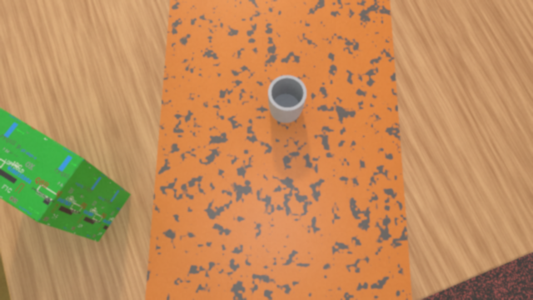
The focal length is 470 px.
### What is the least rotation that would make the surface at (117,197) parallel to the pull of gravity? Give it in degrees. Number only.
0

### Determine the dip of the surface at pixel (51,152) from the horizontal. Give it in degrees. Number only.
0

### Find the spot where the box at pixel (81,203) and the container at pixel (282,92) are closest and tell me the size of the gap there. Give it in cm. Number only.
16.5

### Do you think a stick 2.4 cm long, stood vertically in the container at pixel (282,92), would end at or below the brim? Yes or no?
yes

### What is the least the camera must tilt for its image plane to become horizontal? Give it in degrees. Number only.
17

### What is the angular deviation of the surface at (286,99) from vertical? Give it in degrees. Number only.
90

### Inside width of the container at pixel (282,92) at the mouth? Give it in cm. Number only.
3.2

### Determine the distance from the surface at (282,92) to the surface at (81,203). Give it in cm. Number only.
23.1

